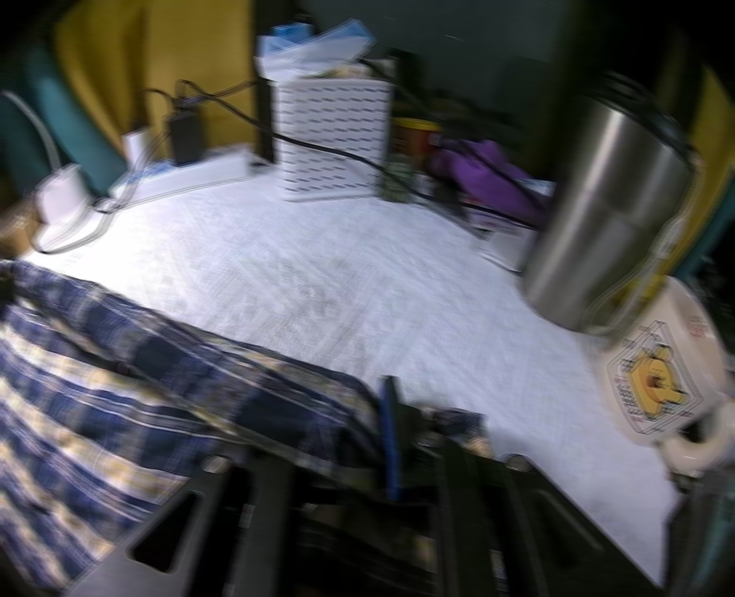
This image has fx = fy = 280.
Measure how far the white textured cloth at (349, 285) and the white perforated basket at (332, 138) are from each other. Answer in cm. 13.0 cm
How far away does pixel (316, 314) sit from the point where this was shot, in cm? 16.3 cm
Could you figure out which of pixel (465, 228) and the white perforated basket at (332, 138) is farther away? pixel (465, 228)
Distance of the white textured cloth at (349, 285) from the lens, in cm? 18.0 cm
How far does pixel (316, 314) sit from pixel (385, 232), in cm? 9.7 cm
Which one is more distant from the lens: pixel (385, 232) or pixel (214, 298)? pixel (385, 232)
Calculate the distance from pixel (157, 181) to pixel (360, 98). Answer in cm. 24.5 cm
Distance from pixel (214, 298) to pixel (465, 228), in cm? 21.0 cm
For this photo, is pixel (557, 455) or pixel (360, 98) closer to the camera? pixel (557, 455)
